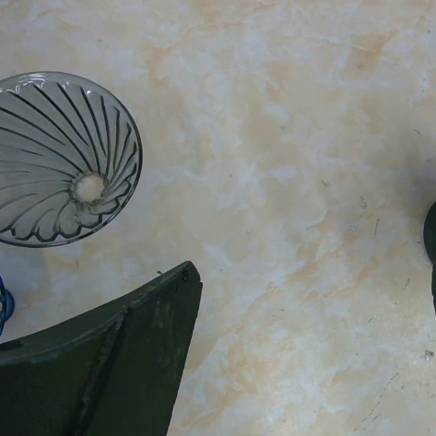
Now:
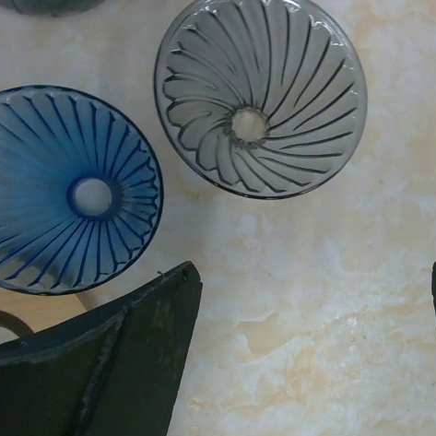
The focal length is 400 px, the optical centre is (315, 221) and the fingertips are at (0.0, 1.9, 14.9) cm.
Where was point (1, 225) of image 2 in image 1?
out of view
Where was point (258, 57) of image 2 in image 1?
[54, 136]
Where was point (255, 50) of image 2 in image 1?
[46, 131]
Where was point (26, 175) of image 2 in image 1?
out of view
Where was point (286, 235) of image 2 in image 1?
[168, 259]
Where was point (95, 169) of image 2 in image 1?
out of view
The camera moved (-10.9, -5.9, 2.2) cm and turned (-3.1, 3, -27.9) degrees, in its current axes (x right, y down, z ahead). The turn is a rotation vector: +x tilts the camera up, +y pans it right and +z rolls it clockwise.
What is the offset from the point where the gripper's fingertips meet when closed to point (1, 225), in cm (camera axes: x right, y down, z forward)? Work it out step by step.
In image 1: out of view, so can't triangulate
Depth ≈ 18.9 cm
Right of the camera ≈ -15.1 cm
Down from the camera ≈ 0.2 cm
Offset = (right, down, depth) − fingertips = (-15.1, 0.2, 18.9) − (0.0, 1.9, 14.9) = (-15.1, -1.7, 4.0) cm
Between the fingers? no
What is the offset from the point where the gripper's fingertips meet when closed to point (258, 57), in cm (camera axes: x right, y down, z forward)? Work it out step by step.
In image 1: (54, 136)
Lens distortion: small
Without the rotation = (54, 136) rotated by (3.1, -3, 27.9) degrees = (98, -14)
Shift in x = 98 − 258 = -160 px
Pixels from centre = 98 − 315 = -217 px
Depth = (focal length × move right − pixels from centre × move ahead) / shift = (400 × (-10.9) − (-217) × 2.2) / (-160) = (-4360 − (-477.4)) / (-160) = -3882.6 / (-160) = 24.3 cm
Right of the camera = (x − centre x) × depth / focal length = (258 − 315) × 24.3 / 400 = -3.5 cm
Down from the camera = (y − centre y) × depth / focal length = (57 − 221) × 24.3 / 400 = -10.0 cm
Offset = (right, down, depth) − fingertips = (-3.5, -10.0, 24.3) − (0.0, 1.9, 14.9) = (-3.5, -11.9, 9.4) cm
Between the fingers? no
